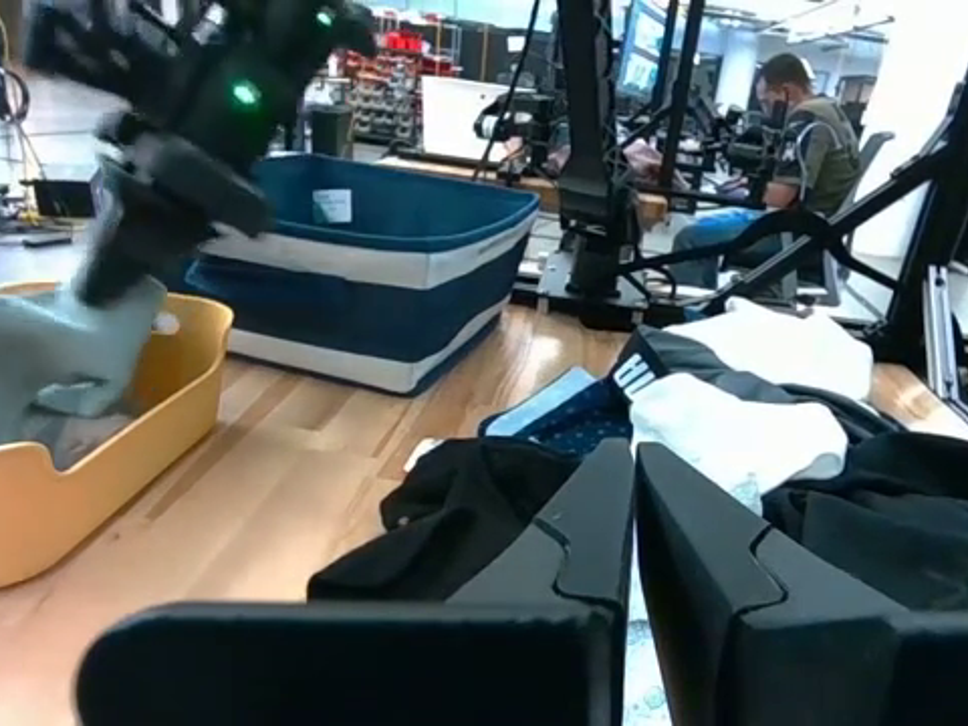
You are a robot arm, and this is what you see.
### If the camera pans left, will the orange bin at (13, 511) drift toward the middle of the frame?
yes

### If the picture stays fixed, which way must the frame move to put the light blue-grey cloth at (31, 351) in the centre, right or left?
left

